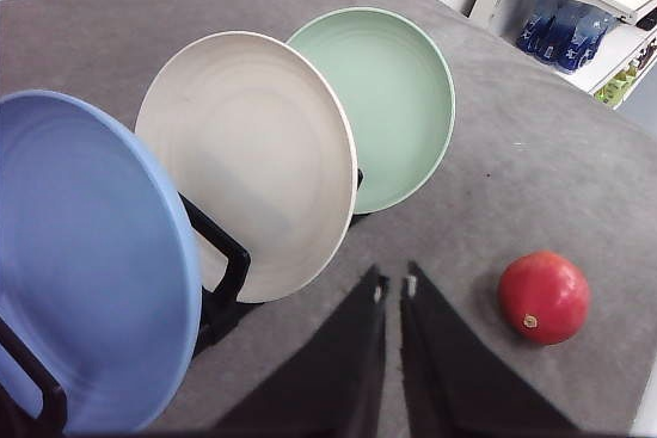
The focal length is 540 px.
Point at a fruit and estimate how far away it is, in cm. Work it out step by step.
Pixel: (542, 291)
Edges: (516, 328), (572, 265)
Size in the image = sqrt((572 - 516)**2 + (328 - 265)**2) = 84 px
Actual size ~ 7.8 cm
Depth = focal length * actual size / size in the image = 540 * 7.8 / 84 = 50.1 cm
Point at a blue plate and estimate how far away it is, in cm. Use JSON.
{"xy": [97, 267], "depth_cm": 33.4}
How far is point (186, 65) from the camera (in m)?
0.434
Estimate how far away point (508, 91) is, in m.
0.872
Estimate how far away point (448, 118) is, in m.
0.503
